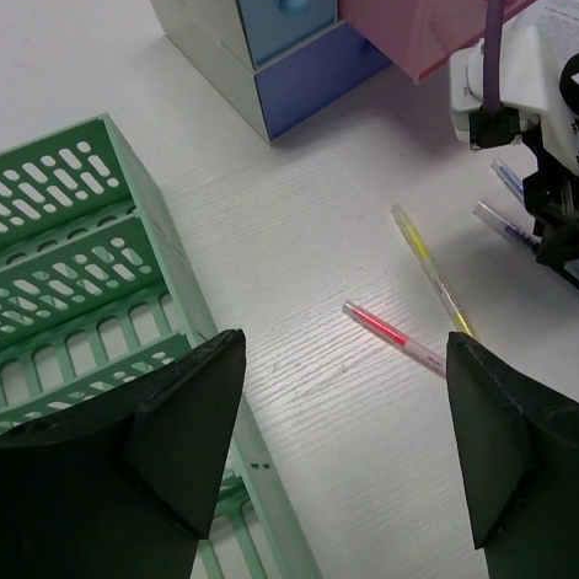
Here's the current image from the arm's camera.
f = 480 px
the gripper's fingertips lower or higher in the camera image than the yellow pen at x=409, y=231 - Lower.
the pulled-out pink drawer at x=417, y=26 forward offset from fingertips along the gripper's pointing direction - 23.1 centimeters.
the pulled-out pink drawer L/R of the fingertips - Right.
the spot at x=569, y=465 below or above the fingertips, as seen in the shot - Below.
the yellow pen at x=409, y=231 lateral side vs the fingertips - Right.
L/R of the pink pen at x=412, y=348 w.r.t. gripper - Right.
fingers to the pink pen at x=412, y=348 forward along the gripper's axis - 10.3 centimeters.
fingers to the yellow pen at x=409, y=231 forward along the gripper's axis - 19.3 centimeters.
